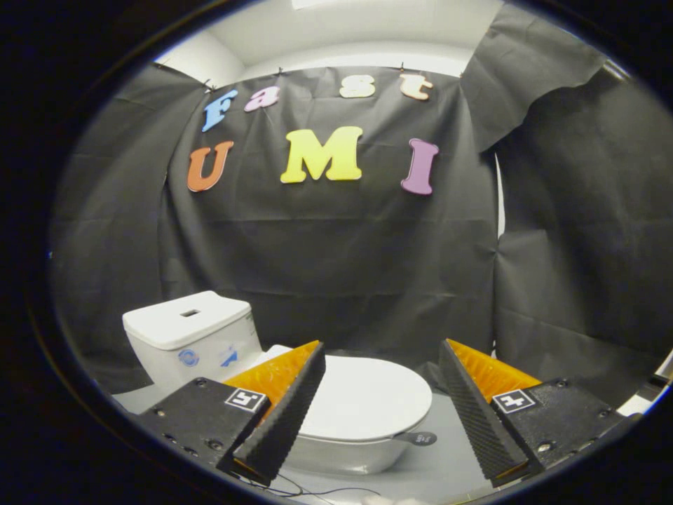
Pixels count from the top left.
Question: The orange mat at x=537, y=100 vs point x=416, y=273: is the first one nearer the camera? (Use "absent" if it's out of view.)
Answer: absent

